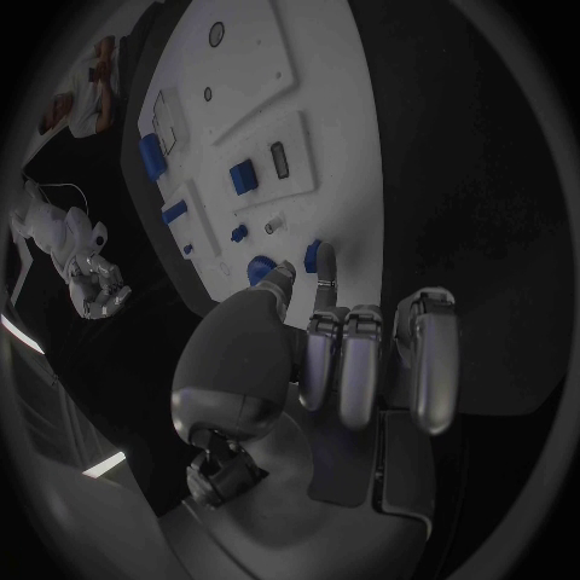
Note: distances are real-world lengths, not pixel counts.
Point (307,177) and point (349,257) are 6.9 cm apart.
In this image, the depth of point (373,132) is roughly 8.2 cm.
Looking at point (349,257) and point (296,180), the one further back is point (349,257).
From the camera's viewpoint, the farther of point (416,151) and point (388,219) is point (388,219).
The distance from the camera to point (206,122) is 12.4 cm.
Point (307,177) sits 11.6 cm from the camera.
